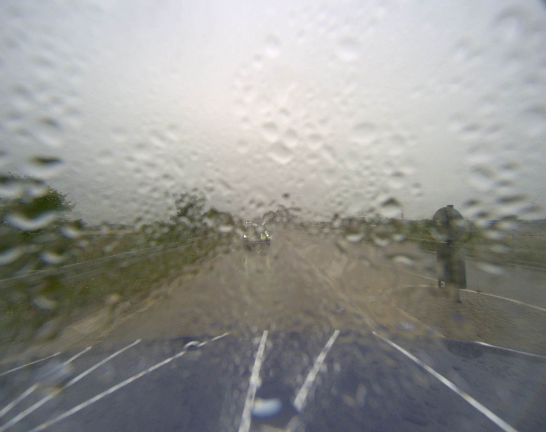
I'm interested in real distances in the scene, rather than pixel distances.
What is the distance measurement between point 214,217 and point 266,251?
1535 inches

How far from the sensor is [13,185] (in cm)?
756

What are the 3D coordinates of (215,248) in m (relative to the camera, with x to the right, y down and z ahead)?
(-3.23, 1.81, 11.63)

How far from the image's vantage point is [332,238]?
1974 cm

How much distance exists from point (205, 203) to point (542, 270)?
22.8 meters

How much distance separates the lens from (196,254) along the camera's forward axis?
31.6 ft

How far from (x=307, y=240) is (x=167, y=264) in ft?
41.4

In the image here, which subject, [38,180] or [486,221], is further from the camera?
[486,221]

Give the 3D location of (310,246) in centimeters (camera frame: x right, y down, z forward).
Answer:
(240, 195, 1365)

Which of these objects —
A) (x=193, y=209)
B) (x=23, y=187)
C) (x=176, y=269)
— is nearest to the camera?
(x=176, y=269)

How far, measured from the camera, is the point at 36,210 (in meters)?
7.39

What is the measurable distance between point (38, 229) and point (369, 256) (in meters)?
12.8

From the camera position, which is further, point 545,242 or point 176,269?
point 545,242

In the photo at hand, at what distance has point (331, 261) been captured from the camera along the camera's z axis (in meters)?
8.58

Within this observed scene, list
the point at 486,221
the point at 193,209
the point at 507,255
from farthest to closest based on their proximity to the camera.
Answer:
the point at 193,209, the point at 486,221, the point at 507,255

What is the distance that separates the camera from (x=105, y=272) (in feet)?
13.7

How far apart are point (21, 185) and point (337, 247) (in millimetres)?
14365

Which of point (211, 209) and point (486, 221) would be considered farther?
point (211, 209)

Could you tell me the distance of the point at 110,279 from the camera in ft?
14.8

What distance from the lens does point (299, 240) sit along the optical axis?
17.7m

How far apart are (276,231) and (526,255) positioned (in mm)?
24134

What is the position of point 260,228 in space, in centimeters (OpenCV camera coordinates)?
(-95, 91, 1563)

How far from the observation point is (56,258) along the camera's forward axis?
8.09 meters
